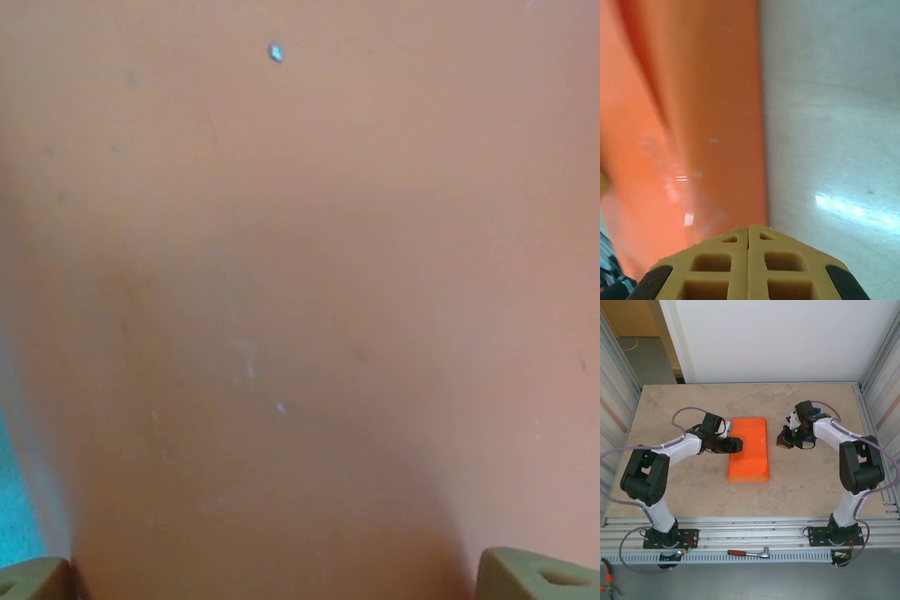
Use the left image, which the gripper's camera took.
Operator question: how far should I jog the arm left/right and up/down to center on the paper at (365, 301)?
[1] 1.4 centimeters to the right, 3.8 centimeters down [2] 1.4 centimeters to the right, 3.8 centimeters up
[2]
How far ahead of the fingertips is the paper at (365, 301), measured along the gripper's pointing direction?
2.0 centimeters.
